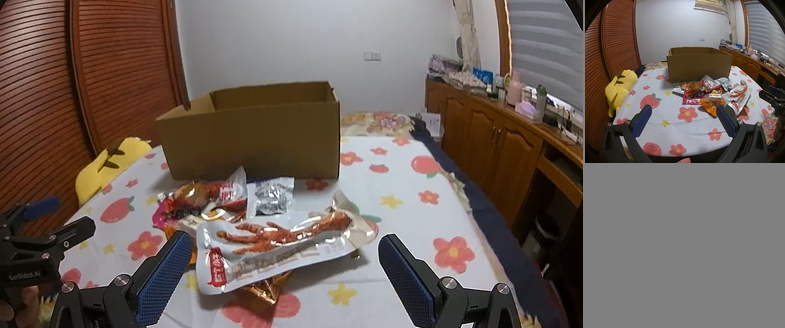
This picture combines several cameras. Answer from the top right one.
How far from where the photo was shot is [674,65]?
0.29 m

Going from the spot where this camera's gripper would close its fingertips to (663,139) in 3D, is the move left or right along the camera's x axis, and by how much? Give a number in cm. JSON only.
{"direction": "left", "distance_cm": 4.6}

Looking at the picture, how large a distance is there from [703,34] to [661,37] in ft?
3.82

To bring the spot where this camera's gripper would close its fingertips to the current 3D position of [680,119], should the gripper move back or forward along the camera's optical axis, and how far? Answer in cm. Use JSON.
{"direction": "forward", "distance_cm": 5.7}

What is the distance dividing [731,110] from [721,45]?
2353mm

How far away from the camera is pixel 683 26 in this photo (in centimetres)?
164.9

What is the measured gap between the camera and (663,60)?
2.12 m

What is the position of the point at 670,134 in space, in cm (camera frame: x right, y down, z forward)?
(-3.4, 12.1, 14.9)

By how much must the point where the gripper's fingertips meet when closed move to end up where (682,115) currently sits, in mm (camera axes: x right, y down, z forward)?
(-4, 54, 68)

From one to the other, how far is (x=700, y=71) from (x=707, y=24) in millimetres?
2194

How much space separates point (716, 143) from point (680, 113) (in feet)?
0.42

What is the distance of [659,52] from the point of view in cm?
197.7

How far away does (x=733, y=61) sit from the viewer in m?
1.54

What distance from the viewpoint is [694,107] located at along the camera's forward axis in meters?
0.22

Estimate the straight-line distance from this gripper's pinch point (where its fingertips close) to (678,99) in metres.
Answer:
0.12

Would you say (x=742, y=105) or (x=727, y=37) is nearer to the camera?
(x=742, y=105)

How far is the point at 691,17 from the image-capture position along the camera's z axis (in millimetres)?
1522

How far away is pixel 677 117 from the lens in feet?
0.63

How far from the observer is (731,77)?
0.36 m

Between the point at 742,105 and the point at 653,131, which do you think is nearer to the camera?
the point at 653,131

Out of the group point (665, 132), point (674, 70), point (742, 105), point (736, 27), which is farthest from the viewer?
point (736, 27)

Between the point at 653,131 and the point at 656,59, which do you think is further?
the point at 656,59

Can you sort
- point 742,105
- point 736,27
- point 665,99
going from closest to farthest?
point 742,105
point 665,99
point 736,27

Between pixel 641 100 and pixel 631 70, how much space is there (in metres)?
0.88

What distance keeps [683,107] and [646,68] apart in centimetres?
111.2

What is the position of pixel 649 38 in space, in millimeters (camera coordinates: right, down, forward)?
(-947, -1219, 1701)

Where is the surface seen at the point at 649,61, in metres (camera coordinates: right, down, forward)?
(-1.059, -0.629, 2.072)
